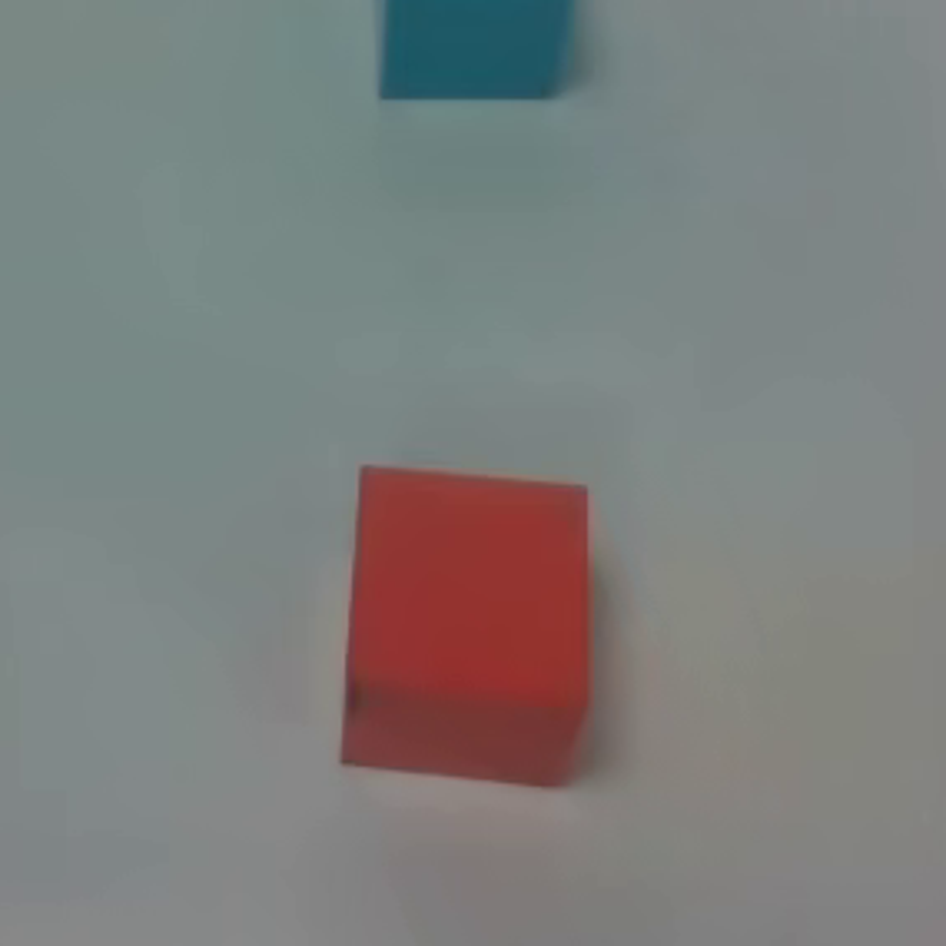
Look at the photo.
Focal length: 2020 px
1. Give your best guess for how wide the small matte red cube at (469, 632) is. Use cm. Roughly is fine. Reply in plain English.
To fit around the small matte red cube at (469, 632), the fingers should spread 4 centimetres.
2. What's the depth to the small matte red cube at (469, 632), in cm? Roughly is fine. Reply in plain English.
In this image, the depth of the small matte red cube at (469, 632) is roughly 33 centimetres.
